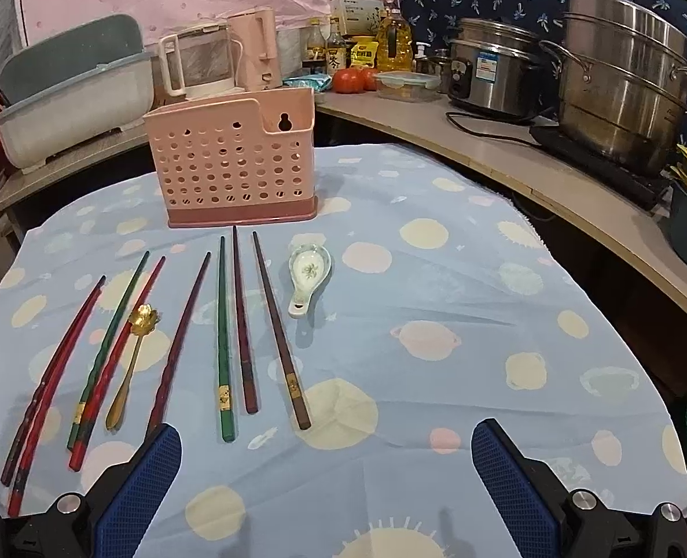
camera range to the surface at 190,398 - 8.6 inches.
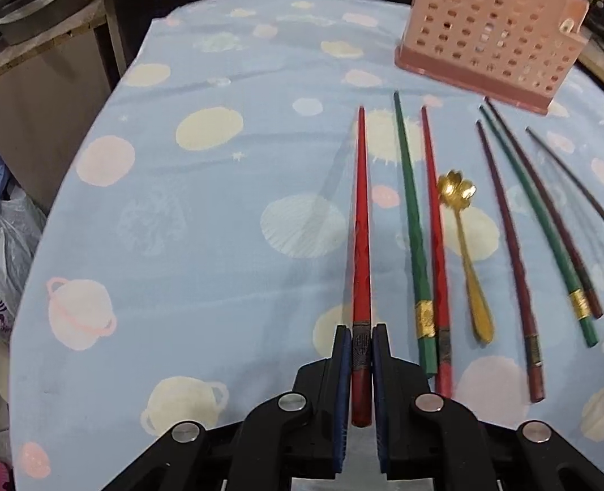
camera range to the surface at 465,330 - 6.7 inches.
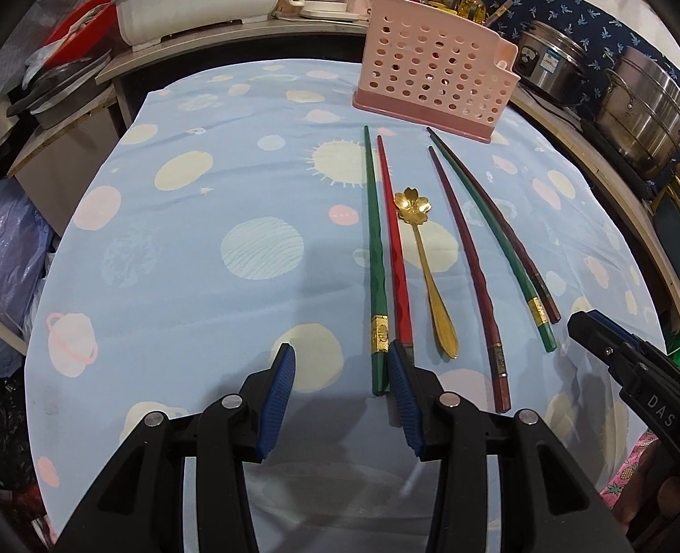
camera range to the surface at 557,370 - 5.3 inches.
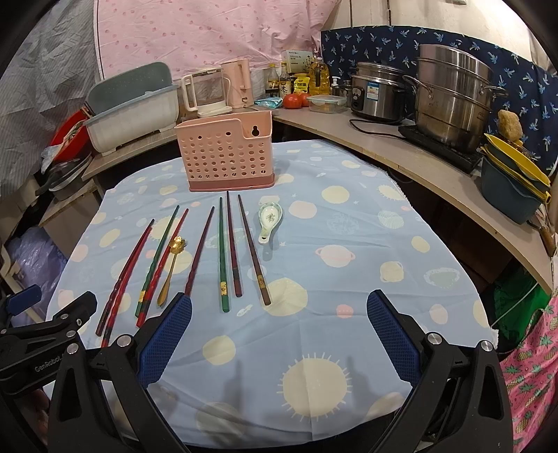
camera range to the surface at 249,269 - 10.8 inches.
